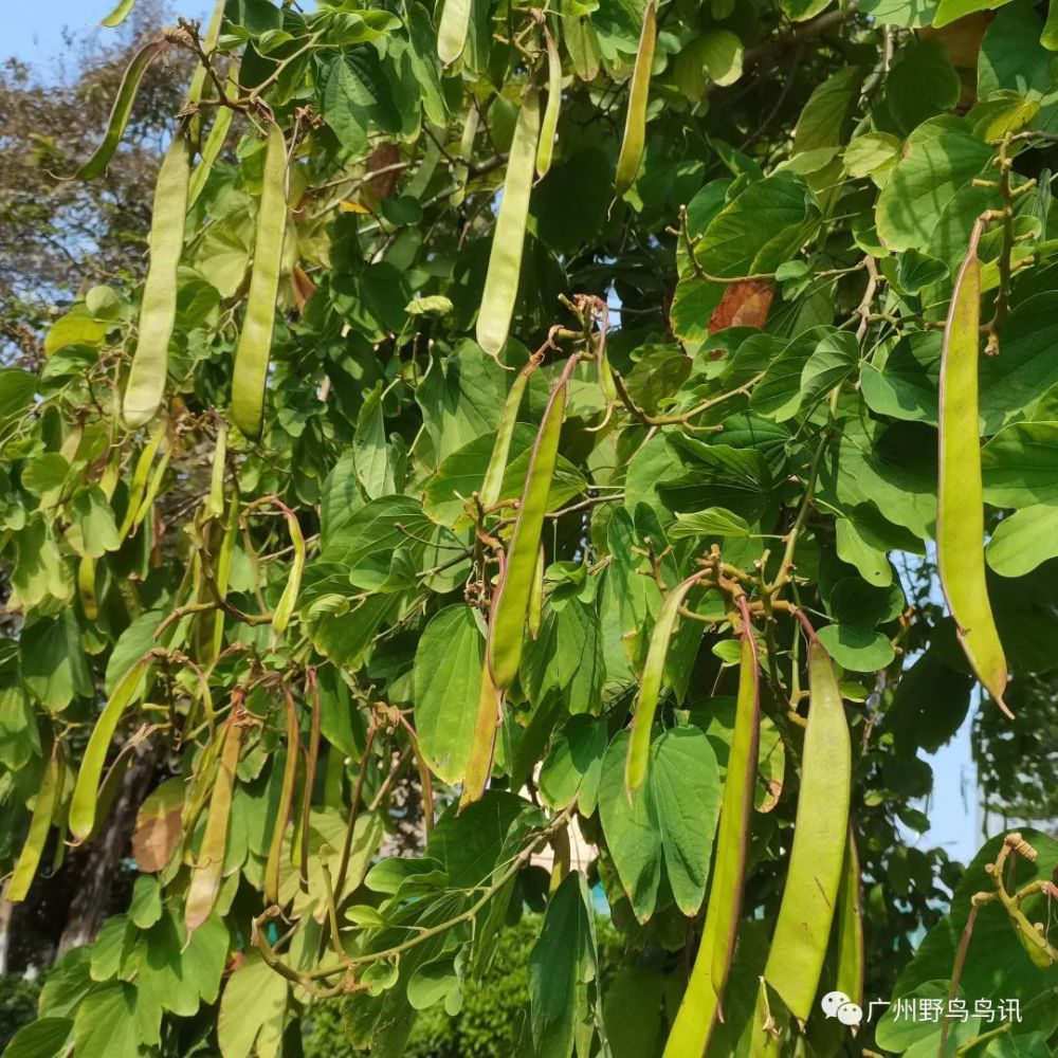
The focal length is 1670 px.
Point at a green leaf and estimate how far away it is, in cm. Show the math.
Position in the image: (686, 809)
Edge pixels: (683, 727), (690, 913)
Apparent size = sqrt((690 - 683)^2 + (913 - 727)^2) = 186 px
Actual size: about 9.4 cm
Distance from the camera = focal length * actual size / apparent size = 1670 * 9.4 / 186 = 84.4 cm
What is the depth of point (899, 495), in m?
0.884
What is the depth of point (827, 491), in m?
0.913
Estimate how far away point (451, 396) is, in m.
1.226
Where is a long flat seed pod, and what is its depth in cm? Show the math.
Position in the image: (966, 484)
Edge pixels: (974, 225), (1008, 712)
Apparent size = sqrt((1008 - 974)^2 + (712 - 225)^2) = 488 px
Actual size: about 19.8 cm
Distance from the camera = focal length * actual size / apparent size = 1670 * 19.8 / 488 = 67.8 cm
